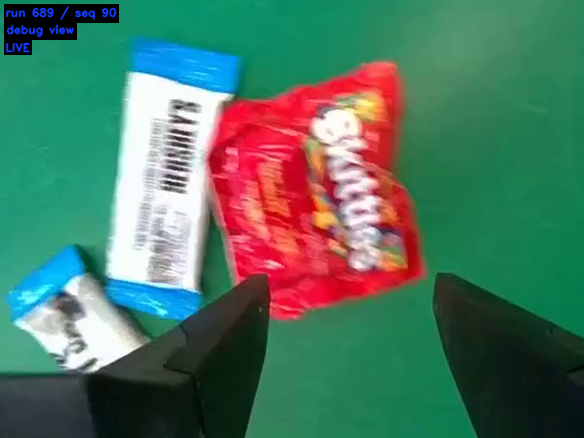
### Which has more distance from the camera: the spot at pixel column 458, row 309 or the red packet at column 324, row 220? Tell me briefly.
The red packet at column 324, row 220 is farther.

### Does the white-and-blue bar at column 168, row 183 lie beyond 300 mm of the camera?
no

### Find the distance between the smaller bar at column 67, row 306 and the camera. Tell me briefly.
Approximately 146 mm.

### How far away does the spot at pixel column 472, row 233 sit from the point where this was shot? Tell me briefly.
The camera is 151 mm from the spot at pixel column 472, row 233.

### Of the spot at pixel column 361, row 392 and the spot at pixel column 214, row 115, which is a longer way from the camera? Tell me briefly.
The farther one is the spot at pixel column 361, row 392.

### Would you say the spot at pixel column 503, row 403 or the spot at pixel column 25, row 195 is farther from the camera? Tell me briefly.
I'd go with the spot at pixel column 25, row 195.

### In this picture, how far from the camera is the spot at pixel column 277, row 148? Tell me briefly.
134 mm or so.

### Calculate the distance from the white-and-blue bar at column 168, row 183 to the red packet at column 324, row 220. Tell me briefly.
It comes to 54 mm.

